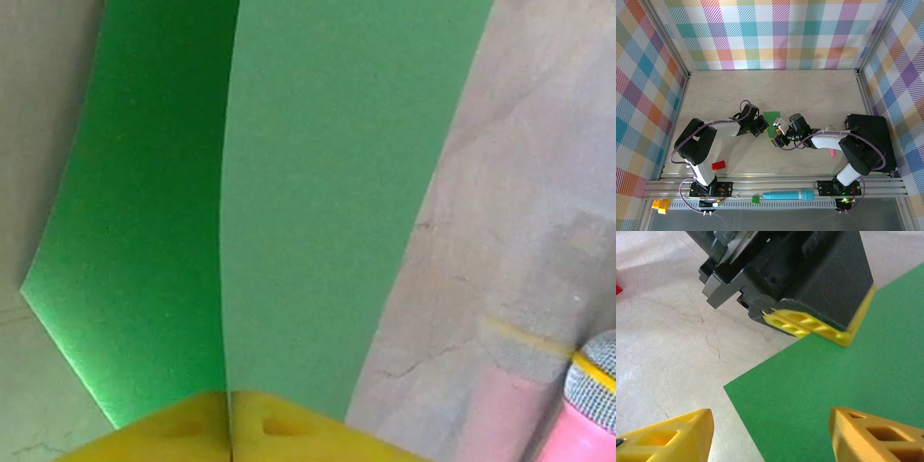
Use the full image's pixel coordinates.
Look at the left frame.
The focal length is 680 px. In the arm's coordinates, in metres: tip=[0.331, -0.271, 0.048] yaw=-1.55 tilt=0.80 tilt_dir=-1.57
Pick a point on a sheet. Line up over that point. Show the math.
Sheet: pixel (358, 52)
Going straight down, the gripper lands at: (154, 371)
Error right in the image ≈ 0.060 m
Error up in the image ≈ 0.035 m
Image right, in the arm's axes = (cos(yaw), sin(yaw)) = (cos(-1.55), sin(-1.55)) = (0.021, -1.000)
Image up, in the arm's axes = (-sin(yaw), cos(yaw)) = (1.000, 0.021)
Move = error right * image right + error up * image up = 0.060 * (0.021, -1.000) + 0.035 * (1.000, 0.021) = (0.036, -0.059) m
Goal = tip + move = (0.331, -0.271) + (0.036, -0.059) = (0.367, -0.330) m
Length of the move = sqrt(0.036^2 + (-0.059)^2) = 0.069 m
Lined up already (within 0.02 m)? 0.069 >= 0.02, so no
